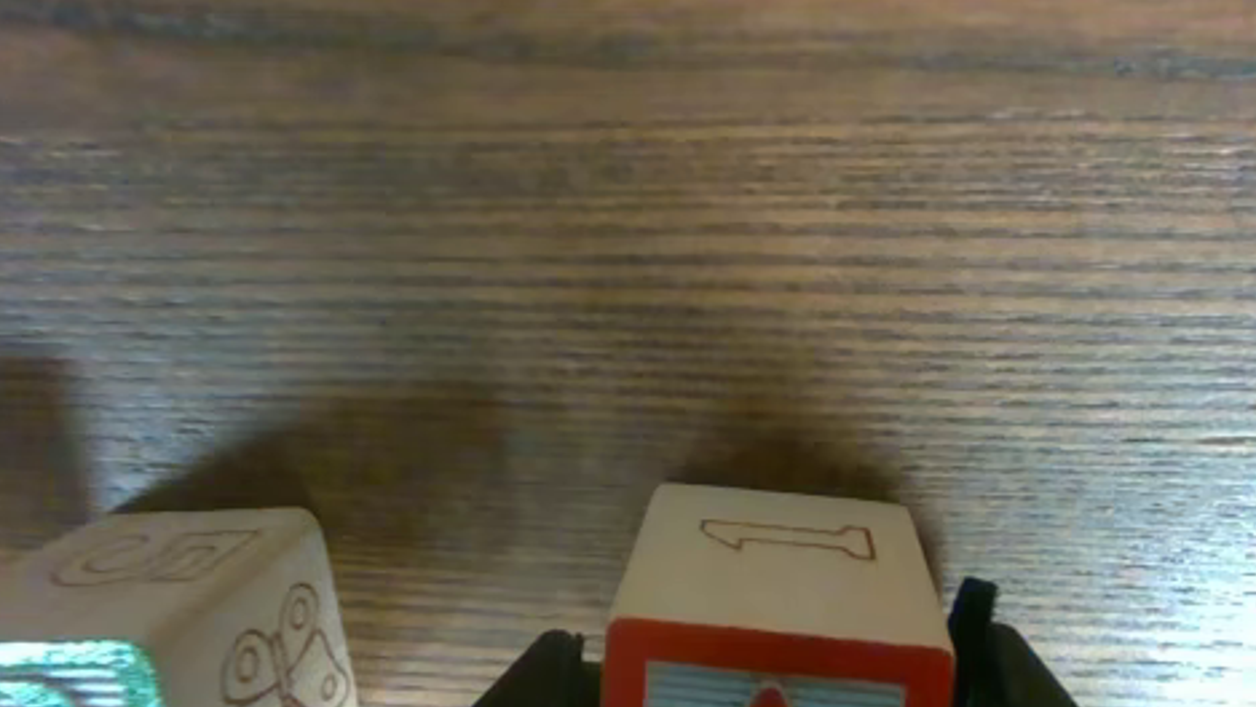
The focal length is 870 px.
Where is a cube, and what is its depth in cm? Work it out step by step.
Position in the image: (777, 652)
Endpoints: (603, 664), (951, 680)
Apparent span = √((951 - 603)² + (680 - 664)²) = 348 px
Actual span ≈ 3.0 cm
Depth = focal length · actual span / apparent span = 870 · 3.0 / 348 = 7.5 cm
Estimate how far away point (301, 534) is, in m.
0.104
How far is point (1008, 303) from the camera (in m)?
0.096
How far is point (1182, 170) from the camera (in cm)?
9.1
